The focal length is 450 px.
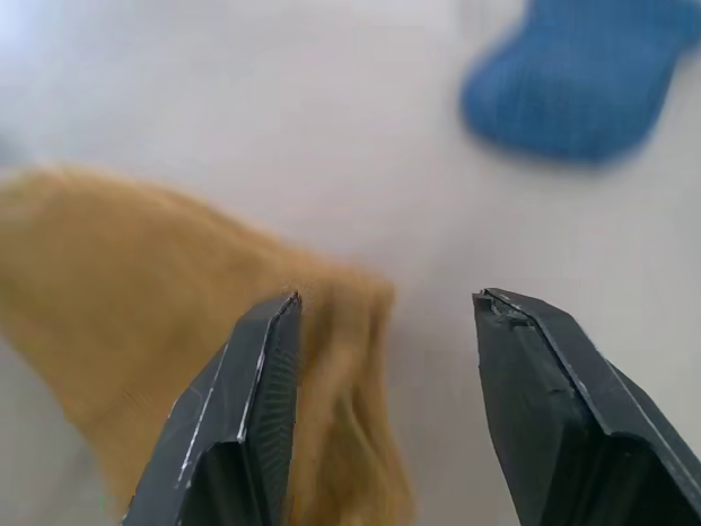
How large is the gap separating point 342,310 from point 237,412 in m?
0.05

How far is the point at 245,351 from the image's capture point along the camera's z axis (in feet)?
0.23

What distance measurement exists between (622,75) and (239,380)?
21.7 centimetres

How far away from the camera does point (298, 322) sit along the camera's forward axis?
90mm

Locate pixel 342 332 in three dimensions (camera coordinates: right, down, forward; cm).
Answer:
(-0.2, 1.7, 11.0)

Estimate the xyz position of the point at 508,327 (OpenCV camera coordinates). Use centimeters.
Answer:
(2.8, 1.2, 7.9)

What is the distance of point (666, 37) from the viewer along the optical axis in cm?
21.3

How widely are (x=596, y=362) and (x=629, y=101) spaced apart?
176mm

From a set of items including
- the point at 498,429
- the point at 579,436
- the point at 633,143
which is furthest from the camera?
the point at 633,143

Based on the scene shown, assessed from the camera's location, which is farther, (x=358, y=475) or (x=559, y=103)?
(x=559, y=103)

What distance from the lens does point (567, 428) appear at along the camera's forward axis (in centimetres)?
6.1

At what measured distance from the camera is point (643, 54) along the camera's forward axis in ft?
0.67

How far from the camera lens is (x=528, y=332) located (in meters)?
0.07

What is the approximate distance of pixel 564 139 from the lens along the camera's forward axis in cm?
19.9

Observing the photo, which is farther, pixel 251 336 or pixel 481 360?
pixel 481 360

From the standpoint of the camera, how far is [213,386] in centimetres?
6.6

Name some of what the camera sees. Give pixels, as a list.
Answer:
- cuff (206, 362)
